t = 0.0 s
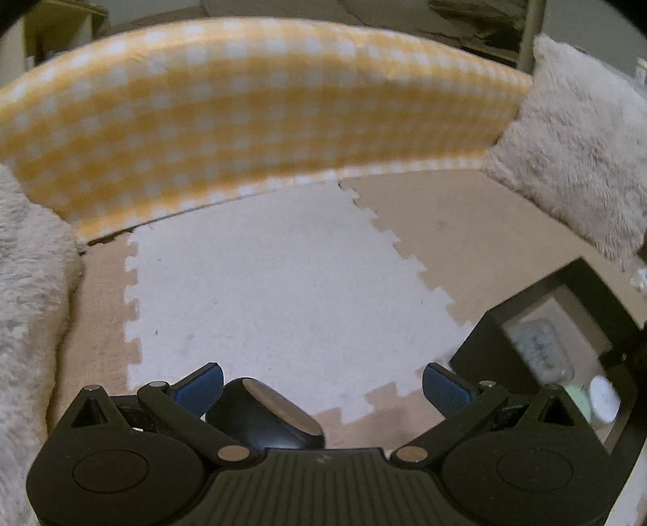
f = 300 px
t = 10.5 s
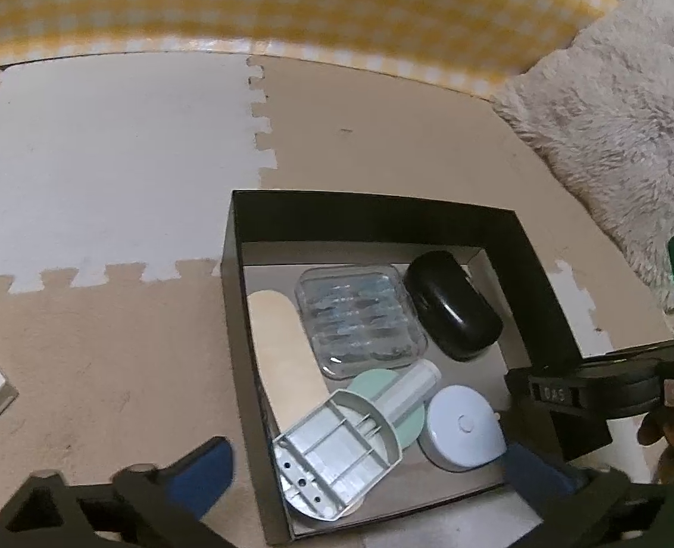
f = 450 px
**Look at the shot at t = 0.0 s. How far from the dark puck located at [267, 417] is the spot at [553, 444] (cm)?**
15.3

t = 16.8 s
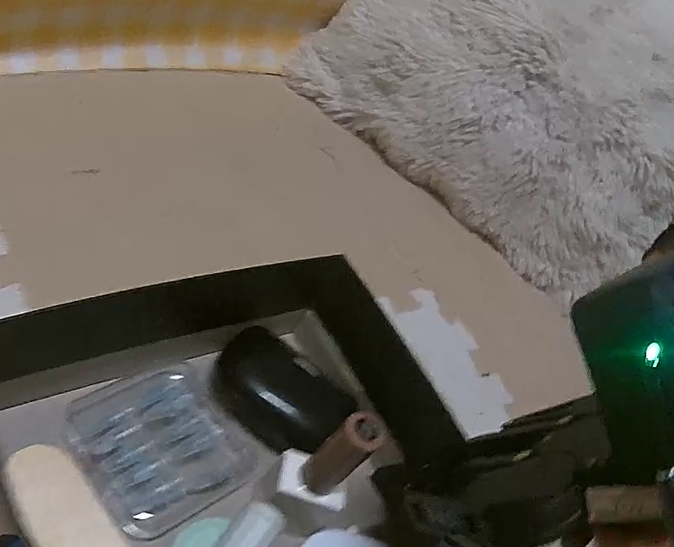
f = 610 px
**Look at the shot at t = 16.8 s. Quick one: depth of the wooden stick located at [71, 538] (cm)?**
20.9

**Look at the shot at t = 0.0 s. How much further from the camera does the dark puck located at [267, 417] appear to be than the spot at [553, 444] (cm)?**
11.8

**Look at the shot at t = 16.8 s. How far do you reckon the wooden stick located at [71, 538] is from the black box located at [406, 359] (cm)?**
17.6

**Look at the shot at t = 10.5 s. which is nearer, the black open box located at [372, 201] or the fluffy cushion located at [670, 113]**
black open box

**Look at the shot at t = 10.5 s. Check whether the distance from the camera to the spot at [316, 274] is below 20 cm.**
no

